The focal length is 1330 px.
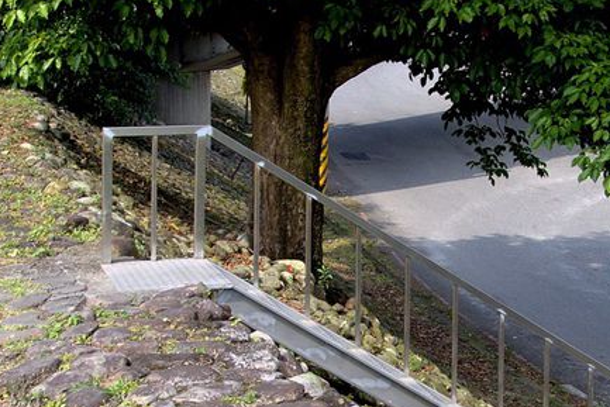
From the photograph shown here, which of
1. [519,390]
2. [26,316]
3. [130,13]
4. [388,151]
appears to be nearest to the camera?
[26,316]

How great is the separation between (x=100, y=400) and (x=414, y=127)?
27896 mm

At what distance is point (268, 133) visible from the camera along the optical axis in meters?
12.6

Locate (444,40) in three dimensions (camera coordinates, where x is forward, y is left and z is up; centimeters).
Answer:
(1136, -119, 138)

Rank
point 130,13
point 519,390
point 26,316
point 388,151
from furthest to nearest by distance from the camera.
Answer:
point 388,151
point 519,390
point 130,13
point 26,316

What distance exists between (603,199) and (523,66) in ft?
54.6

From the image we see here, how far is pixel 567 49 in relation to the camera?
412 inches

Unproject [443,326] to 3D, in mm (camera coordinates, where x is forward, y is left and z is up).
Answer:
(16025, -1679, -1488)

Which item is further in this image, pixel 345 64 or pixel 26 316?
pixel 345 64

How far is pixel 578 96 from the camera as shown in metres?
10.4

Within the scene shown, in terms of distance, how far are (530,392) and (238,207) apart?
6.00 m

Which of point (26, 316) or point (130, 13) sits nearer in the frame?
point (26, 316)

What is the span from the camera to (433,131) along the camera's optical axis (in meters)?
34.3

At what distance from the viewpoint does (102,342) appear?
8.19 m

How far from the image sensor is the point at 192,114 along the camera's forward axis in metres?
26.0

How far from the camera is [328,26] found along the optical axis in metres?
11.3

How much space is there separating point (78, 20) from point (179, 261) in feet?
9.85

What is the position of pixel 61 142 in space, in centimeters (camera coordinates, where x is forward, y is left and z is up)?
(1666, 300, 74)

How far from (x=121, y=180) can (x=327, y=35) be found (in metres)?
5.69

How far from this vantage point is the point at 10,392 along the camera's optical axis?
773cm

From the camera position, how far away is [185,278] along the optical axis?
8938 mm

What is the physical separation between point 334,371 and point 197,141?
6.46 ft

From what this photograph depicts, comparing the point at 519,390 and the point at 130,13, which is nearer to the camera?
the point at 130,13
